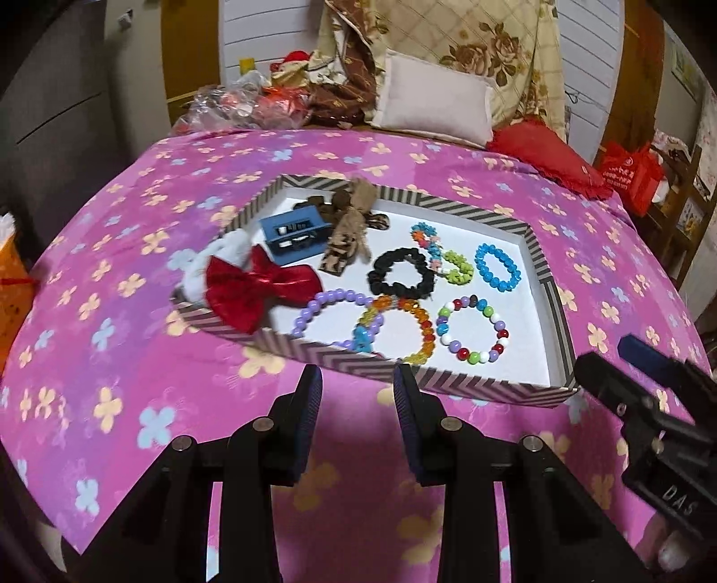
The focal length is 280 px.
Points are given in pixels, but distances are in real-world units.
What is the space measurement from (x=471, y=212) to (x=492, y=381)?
0.224 m

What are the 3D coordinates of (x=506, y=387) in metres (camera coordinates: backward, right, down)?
(-0.158, 0.098, 0.057)

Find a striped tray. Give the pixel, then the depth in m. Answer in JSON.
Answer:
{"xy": [448, 381], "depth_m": 0.168}

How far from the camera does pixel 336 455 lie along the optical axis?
0.517 feet

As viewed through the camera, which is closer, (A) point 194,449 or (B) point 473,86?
(A) point 194,449

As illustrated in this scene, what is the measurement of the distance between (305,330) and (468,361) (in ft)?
0.435

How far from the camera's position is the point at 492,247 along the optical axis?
295 mm

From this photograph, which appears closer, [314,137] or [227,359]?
[227,359]

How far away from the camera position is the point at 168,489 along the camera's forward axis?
49 mm

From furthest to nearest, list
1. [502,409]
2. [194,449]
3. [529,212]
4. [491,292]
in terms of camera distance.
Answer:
1. [529,212]
2. [491,292]
3. [502,409]
4. [194,449]

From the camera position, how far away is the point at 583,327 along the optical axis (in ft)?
0.774

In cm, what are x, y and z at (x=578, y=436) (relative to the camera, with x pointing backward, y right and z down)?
(-15.8, 18.7, 11.5)

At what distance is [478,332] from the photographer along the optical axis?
22.4cm

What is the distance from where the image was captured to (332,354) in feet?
0.566

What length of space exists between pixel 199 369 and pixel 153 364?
0.049 m

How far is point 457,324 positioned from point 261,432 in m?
0.195

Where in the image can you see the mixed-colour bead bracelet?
[473,330]

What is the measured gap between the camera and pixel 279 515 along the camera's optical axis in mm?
127

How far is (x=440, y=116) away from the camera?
70.4 centimetres
